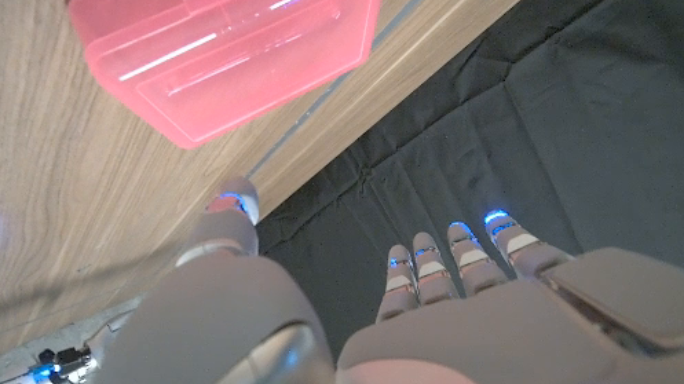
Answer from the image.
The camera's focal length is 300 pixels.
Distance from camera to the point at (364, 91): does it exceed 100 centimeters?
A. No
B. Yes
A.

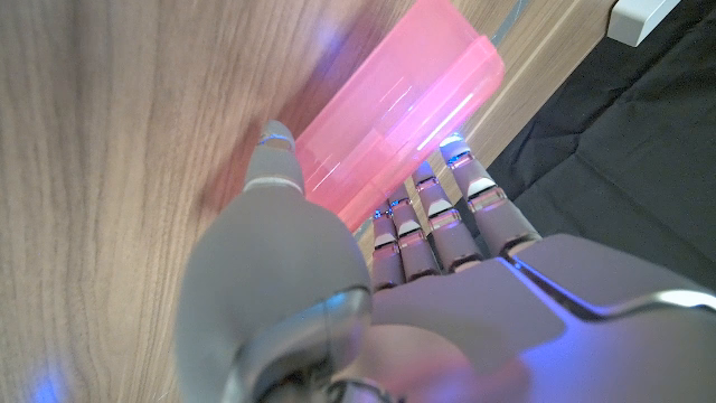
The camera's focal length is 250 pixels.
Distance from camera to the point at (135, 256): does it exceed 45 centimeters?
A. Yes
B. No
B.

